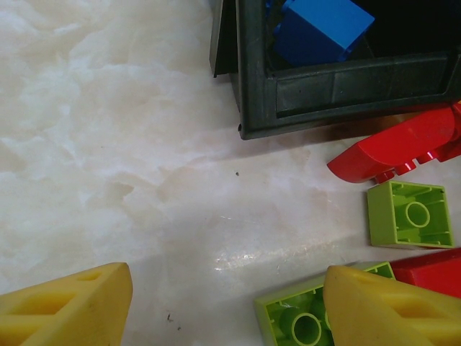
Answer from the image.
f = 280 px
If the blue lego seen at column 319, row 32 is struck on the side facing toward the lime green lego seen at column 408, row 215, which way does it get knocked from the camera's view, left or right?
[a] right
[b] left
[b] left
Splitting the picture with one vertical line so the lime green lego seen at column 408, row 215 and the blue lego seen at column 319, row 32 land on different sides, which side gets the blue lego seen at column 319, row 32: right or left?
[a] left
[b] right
[a] left
